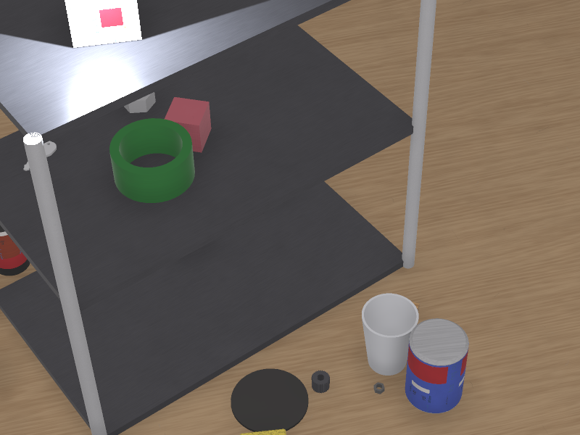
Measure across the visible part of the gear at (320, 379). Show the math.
Actual size: about 2.9 cm
Opposite edges: (320, 370), (320, 392)
Size in pixels = 392 - 370 = 22 px
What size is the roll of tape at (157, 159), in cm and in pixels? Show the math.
Actual size: about 9.7 cm
Opposite edges: (111, 165), (193, 156)
Size in pixels = sqrt((193 - 111)^2 + (165 - 156)^2) = 82 px
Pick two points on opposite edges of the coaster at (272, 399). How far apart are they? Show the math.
Actual size: about 10.0 cm
Opposite edges: (230, 400), (307, 399)
Size in pixels = sqrt((307 - 230)^2 + (400 - 399)^2) = 77 px
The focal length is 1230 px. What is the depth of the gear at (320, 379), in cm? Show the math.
Distance from the camera = focal length * actual size / size in pixels = 1230 * 2.9 / 22 = 162.1 cm
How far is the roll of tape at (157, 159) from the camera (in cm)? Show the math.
Distance from the camera = focal length * actual size / size in pixels = 1230 * 9.7 / 82 = 145.5 cm
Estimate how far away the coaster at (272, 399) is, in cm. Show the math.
Distance from the camera = focal length * actual size / size in pixels = 1230 * 10.0 / 77 = 159.7 cm
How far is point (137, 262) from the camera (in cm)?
141.3
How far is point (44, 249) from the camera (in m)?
1.430
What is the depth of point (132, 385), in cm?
160.7
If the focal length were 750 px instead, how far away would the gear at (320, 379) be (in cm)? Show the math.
Distance from the camera = focal length * actual size / size in pixels = 750 * 2.9 / 22 = 98.9 cm
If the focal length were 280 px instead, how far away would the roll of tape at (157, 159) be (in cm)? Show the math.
Distance from the camera = focal length * actual size / size in pixels = 280 * 9.7 / 82 = 33.1 cm
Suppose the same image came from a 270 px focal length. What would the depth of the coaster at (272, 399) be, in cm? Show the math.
Distance from the camera = focal length * actual size / size in pixels = 270 * 10.0 / 77 = 35.1 cm
